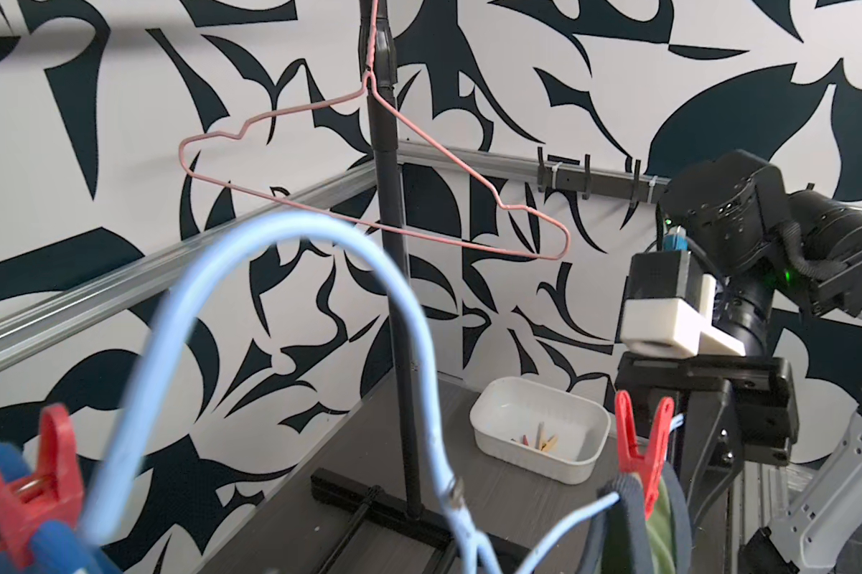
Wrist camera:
Which side border of the image, right or left, has more space between it and the coral clothespin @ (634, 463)?
Options: left | right
left
If the camera were level and pointing due north, would the coral clothespin be toward the east or west?
Options: east | west
east
